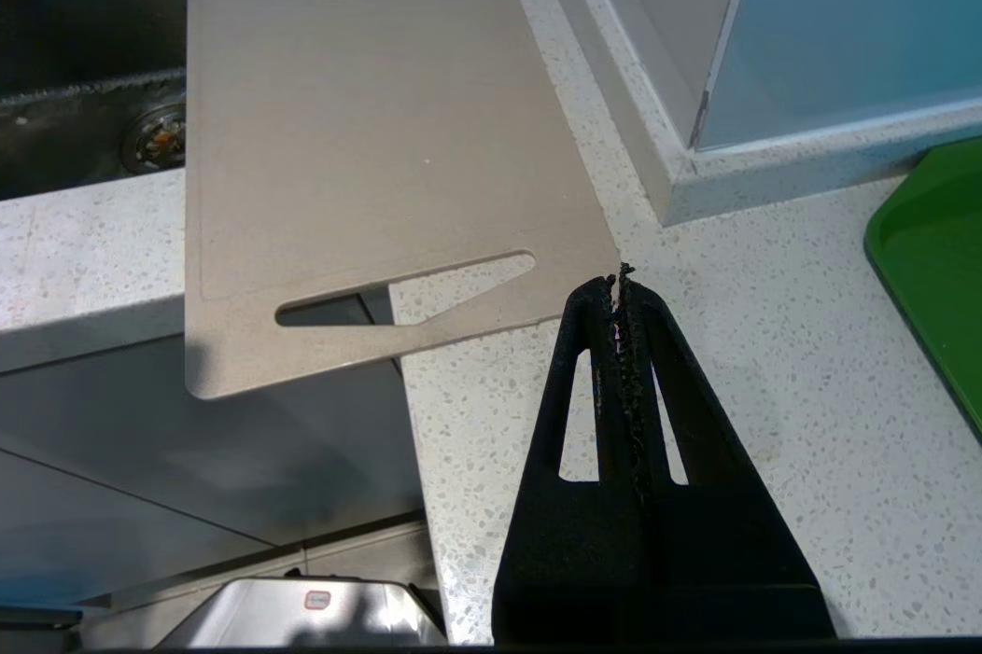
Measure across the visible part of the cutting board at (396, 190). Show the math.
Real size ~ 26.2 cm
Opposite edges: (187, 190), (593, 190)
Size in the image = 593 - 187 = 406 px
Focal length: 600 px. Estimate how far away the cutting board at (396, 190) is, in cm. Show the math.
Depth = focal length * real size / size in the image = 600 * 26.2 / 406 = 38.7 cm
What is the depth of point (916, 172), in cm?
37.0
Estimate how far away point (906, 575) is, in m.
0.28
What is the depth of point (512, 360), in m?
0.34
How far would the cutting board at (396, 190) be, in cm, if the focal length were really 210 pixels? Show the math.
Depth = focal length * real size / size in the image = 210 * 26.2 / 406 = 13.6 cm
